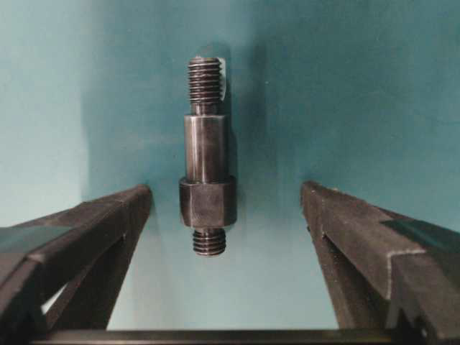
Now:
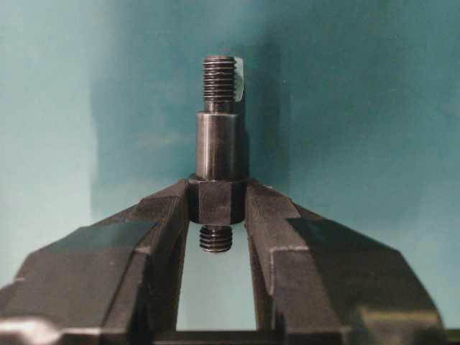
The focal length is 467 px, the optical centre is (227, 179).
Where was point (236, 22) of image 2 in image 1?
[219, 24]
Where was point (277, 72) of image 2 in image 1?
[261, 73]
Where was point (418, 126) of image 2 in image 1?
[403, 125]
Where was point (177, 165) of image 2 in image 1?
[164, 166]
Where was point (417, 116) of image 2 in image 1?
[402, 116]
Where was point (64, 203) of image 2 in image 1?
[53, 204]
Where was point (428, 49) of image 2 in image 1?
[410, 49]
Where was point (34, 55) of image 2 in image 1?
[22, 59]
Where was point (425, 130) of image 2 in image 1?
[410, 130]
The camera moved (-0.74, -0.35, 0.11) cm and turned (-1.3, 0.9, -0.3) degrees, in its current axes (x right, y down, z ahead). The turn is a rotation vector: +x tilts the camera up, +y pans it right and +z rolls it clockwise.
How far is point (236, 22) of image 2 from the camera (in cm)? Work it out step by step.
Same point in image 1: (219, 24)
Lens distortion: small
With the camera's turn undone = (219, 24) rotated by (1.3, -0.9, 0.3) degrees = (212, 12)
Disparity in x = 212 − 236 = -24 px
Pixels from centre = 212 − 227 = -15 px
Depth = (focal length × move right − pixels from centre × move ahead) / disparity = (467 × (-0.74) − (-15) × 0.11) / (-24) = (-345.58 − (-1.65)) / (-24) = -343.93 / (-24) = 14.3 cm
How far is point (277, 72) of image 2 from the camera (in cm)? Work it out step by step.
Same point in image 1: (261, 73)
Lens distortion: small
With the camera's turn undone = (261, 73) rotated by (1.3, -0.9, 0.3) degrees = (254, 62)
Disparity in x = 254 − 277 = -23 px
Pixels from centre = 254 − 227 = 27 px
Depth = (focal length × move right − pixels from centre × move ahead) / disparity = (467 × (-0.74) − 27 × 0.11) / (-23) = (-345.58 − 2.97) / (-23) = -348.55 / (-23) = 15.2 cm
